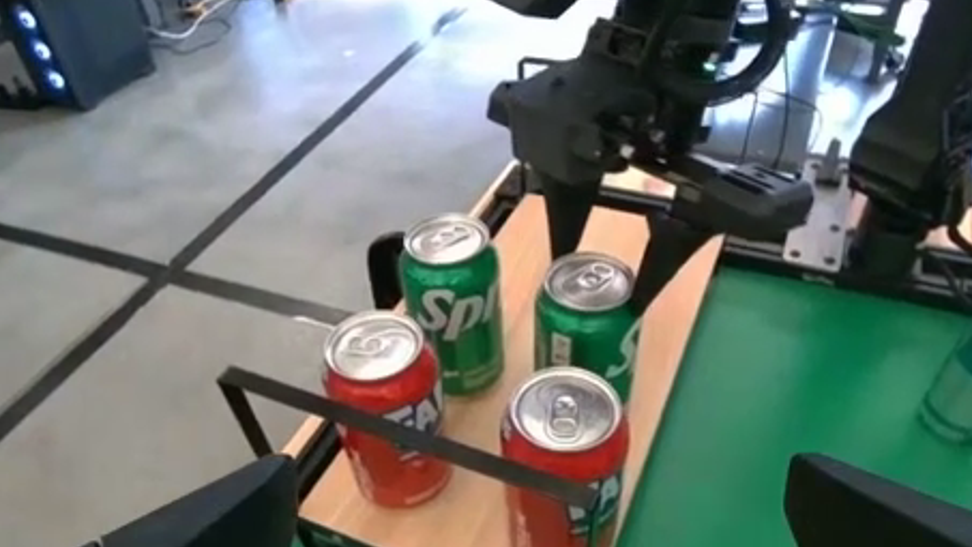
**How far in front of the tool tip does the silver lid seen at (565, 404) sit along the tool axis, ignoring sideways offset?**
9.0 inches

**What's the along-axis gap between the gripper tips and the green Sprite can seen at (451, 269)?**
13.2 inches

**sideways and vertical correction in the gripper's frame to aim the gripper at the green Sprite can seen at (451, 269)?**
Left: 1.1 inches / down: 1.5 inches

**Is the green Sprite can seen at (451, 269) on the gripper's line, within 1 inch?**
No

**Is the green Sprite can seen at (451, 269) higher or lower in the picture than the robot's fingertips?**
Higher

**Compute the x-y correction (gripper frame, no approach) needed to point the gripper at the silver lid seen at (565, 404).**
Right: 1.3 inches / down: 3.3 inches

